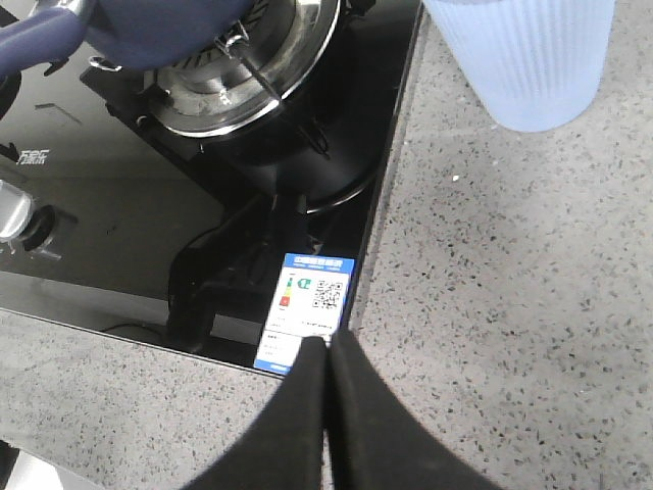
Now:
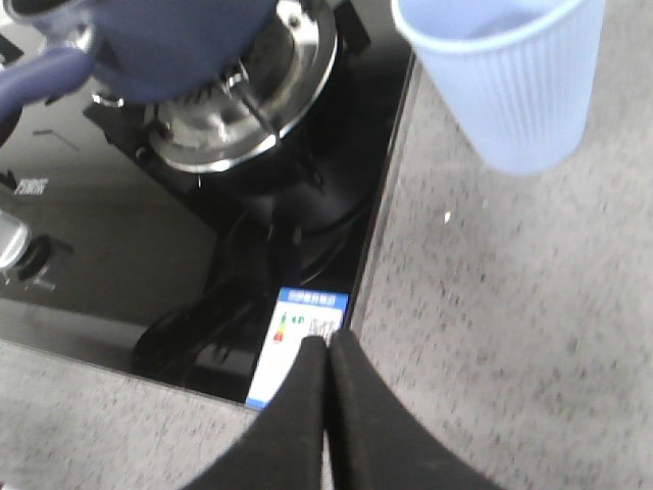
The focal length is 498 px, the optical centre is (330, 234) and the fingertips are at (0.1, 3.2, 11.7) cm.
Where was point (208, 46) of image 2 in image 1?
[205, 4]
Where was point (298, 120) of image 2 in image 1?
[301, 82]
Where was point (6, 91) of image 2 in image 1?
[1, 54]
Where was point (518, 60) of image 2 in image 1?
[533, 8]
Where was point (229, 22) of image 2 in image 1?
out of view
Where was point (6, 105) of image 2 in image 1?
[2, 69]
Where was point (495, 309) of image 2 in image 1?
[505, 269]
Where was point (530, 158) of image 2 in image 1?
[542, 115]
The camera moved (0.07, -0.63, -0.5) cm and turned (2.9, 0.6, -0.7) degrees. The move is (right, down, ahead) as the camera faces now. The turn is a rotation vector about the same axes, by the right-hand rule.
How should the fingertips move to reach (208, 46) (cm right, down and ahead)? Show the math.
Match in image 1: (205, 4)
Lens distortion: small
Corrected for the turn = (205, 4) rotated by (-2.9, -0.6, 0.7) degrees = (205, 32)
Parallax in y = 32 − 46 = -14 px
Pixels from centre = 32 − 234 = -202 px
Depth = (focal length × move down − pixels from centre × move ahead) / parallax = (498 × (-0.63) − (-202) × (-0.5)) / (-14) = (-313.74 − 101) / (-14) = -414.74 / (-14) = 29.6 cm
Right of the camera = (x − centre x) × depth / focal length = (208 − 330) × 29.6 / 498 = -7.3 cm
Down from the camera = (y − centre y) × depth / focal length = (46 − 234) × 29.6 / 498 = -11.2 cm
From the fingertips = (right, down, depth) − fingertips = (-7.3, -11.2, 29.6) − (0.1, 3.2, 11.7) = (-7.4, -14.4, 17.9) cm
If I closed now, would that point be between the fingertips? no
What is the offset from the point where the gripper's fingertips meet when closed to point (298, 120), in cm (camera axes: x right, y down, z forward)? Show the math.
Match in image 1: (301, 82)
Lens distortion: small
Corrected for the turn = (301, 82) rotated by (-2.9, -0.6, 0.7) degrees = (298, 109)
Parallax in y = 109 − 120 = -11 px
Pixels from centre = 109 − 234 = -125 px
Depth = (focal length × move down − pixels from centre × move ahead) / parallax = (498 × (-0.63) − (-125) × (-0.5)) / (-11) = (-313.74 − 62.5) / (-11) = -376.24 / (-11) = 34.2 cm
Right of the camera = (x − centre x) × depth / focal length = (298 − 330) × 34.2 / 498 = -2.2 cm
Down from the camera = (y − centre y) × depth / focal length = (120 − 234) × 34.2 / 498 = -7.8 cm
From the fingertips = (right, down, depth) − fingertips = (-2.2, -7.8, 34.2) − (0.1, 3.2, 11.7) = (-2.3, -11.0, 22.5) cm
If I closed now, would that point be between the fingertips? no
